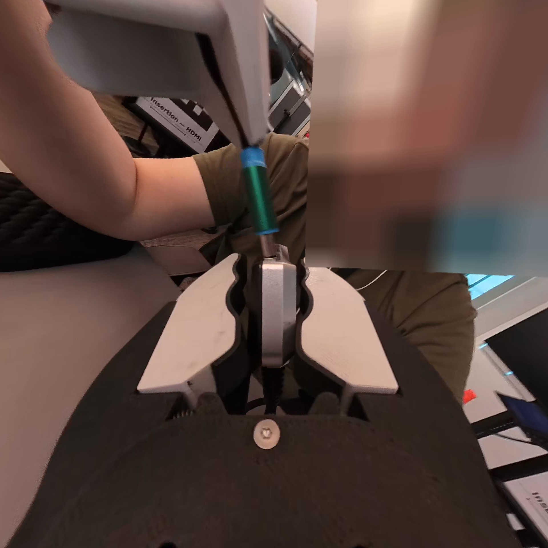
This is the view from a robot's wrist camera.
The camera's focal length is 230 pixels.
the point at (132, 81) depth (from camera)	9 centimetres
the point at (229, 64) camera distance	7 centimetres
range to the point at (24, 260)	22 centimetres
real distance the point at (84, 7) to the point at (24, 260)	25 centimetres
